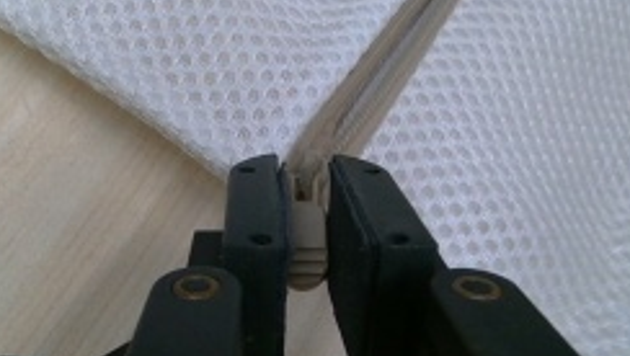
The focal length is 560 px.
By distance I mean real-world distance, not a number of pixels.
range the point at (220,148) to the point at (584,47): 112 millimetres
proximity winner the point at (375,21) vs the point at (220,148): the point at (220,148)
how much farther the point at (584,47) is than the point at (373,60): 23 millimetres
range to the point at (468,37): 160 millimetres
the point at (272,19) depth (from camera): 147 millimetres
real distance the point at (373,60) to the point at (272,19): 28 millimetres
